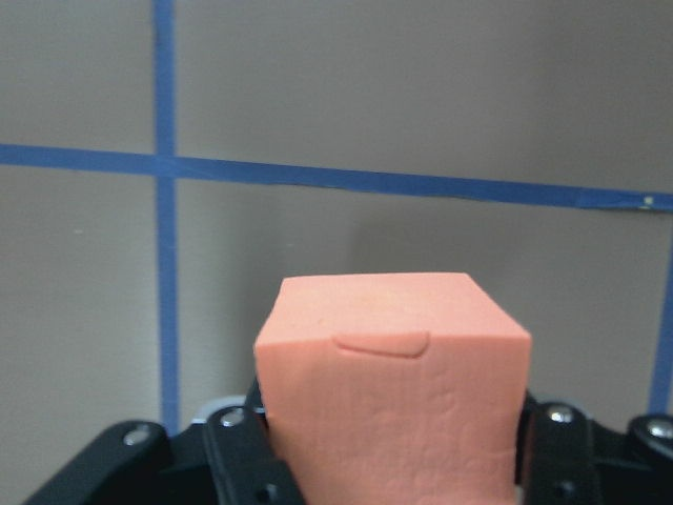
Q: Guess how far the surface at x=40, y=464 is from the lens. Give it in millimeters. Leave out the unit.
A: 280
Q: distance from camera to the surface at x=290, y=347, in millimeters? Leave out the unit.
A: 108
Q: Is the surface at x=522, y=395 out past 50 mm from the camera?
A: yes
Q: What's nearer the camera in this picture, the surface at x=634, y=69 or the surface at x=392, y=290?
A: surface at x=392, y=290
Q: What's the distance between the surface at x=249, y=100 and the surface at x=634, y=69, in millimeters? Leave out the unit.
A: 184
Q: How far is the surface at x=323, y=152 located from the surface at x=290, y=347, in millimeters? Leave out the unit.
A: 154
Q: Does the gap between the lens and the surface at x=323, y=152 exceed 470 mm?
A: no
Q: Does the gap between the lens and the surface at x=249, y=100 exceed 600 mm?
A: no
